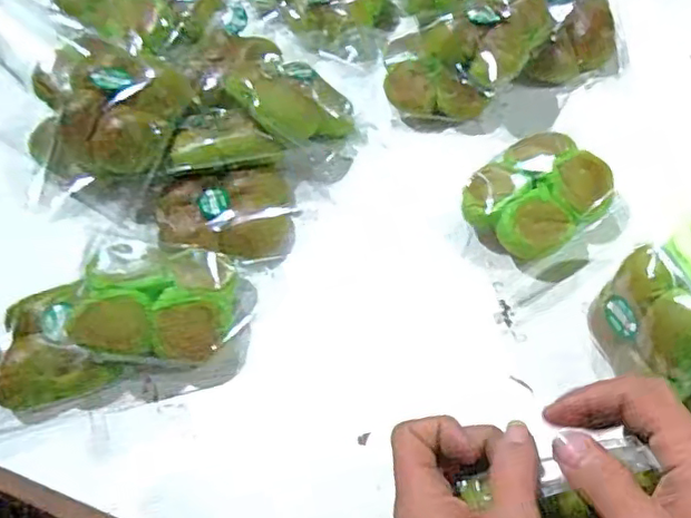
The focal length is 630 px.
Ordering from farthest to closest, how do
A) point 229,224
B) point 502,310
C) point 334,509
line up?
point 229,224 > point 502,310 > point 334,509

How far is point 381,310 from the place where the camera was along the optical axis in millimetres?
570

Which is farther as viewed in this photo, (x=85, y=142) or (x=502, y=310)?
(x=85, y=142)

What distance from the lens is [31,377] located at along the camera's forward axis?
0.578 metres

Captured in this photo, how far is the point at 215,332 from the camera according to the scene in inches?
22.43

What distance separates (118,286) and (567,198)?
388 millimetres

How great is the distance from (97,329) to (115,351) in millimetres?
23

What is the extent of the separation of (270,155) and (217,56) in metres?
0.160

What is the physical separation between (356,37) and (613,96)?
0.285 meters

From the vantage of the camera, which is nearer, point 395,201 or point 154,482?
point 154,482

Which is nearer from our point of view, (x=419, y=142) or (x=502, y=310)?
(x=502, y=310)

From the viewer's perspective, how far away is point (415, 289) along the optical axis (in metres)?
0.573

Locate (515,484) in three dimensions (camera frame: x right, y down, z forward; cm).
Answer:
(7.7, 10.2, 27.2)

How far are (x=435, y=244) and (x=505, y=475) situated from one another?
33.4 centimetres

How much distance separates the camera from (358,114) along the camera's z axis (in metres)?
0.690

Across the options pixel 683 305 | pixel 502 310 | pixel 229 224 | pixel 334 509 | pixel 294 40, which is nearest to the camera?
pixel 683 305

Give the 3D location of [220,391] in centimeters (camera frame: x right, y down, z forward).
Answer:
(-10.4, 11.5, 56.4)

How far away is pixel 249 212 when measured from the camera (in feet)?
2.095

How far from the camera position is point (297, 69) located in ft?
2.238

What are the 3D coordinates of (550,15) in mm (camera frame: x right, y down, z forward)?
(218, -257, 658)

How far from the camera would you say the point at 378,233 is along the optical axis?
0.617 meters

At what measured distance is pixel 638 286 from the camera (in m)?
0.424

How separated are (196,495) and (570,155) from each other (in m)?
0.426
